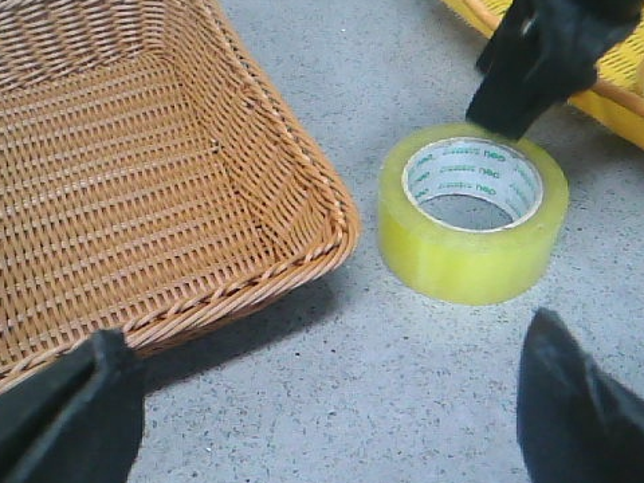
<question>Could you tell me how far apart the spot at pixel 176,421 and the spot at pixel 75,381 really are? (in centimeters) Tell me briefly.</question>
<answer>They're about 26.5 cm apart.</answer>
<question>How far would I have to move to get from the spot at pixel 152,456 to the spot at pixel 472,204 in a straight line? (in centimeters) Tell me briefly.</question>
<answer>About 25.2 cm.</answer>
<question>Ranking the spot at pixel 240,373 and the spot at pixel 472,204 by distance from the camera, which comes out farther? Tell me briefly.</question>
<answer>The spot at pixel 472,204.</answer>
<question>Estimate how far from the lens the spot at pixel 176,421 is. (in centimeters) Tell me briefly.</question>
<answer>Depth: 34.0 cm.</answer>
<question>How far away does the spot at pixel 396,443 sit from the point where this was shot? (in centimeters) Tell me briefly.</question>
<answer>Maybe 32.9 cm.</answer>
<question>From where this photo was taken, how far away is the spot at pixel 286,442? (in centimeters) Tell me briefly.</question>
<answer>About 33.1 cm.</answer>
